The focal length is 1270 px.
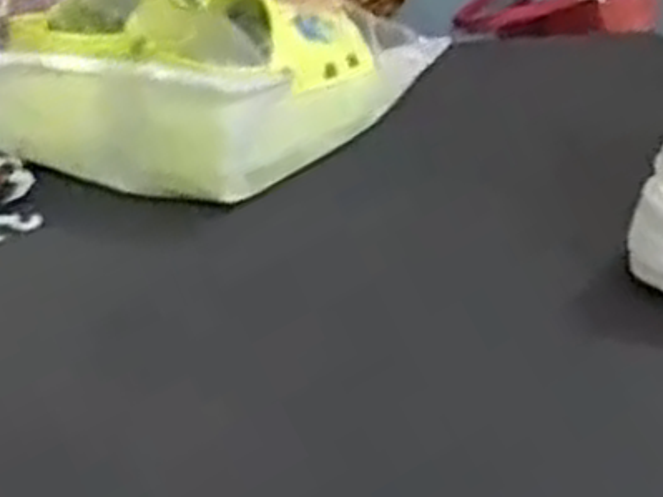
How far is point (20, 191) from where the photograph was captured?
884 mm

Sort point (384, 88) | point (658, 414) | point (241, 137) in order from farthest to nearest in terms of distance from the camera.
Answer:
point (384, 88), point (241, 137), point (658, 414)

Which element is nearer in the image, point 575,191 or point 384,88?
point 575,191

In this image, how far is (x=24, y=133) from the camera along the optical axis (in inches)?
35.41

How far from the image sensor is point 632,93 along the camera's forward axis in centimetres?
85.2

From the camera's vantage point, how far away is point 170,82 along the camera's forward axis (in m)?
0.837

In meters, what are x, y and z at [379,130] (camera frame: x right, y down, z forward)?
(0.035, -0.085, 0.919)

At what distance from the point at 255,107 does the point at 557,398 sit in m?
0.271

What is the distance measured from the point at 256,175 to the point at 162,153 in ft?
0.213

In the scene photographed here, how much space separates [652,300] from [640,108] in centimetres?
15.9

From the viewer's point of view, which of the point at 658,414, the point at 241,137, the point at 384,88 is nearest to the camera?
the point at 658,414

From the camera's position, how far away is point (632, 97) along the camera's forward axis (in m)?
0.852

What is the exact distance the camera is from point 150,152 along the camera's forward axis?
34.13 inches

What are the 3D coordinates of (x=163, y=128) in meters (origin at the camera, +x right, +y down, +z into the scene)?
(-0.111, -0.080, 0.856)

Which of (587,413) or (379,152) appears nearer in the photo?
(587,413)

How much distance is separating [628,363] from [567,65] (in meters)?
0.223

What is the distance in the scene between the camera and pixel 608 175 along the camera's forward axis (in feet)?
2.687

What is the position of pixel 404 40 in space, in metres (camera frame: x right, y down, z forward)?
(0.059, -0.168, 1.030)

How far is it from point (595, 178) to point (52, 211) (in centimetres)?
35.9

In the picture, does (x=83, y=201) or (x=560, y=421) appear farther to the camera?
(x=83, y=201)

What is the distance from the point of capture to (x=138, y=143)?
2.847 feet

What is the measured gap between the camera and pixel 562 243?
31.58 inches

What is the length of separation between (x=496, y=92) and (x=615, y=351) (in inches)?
8.94
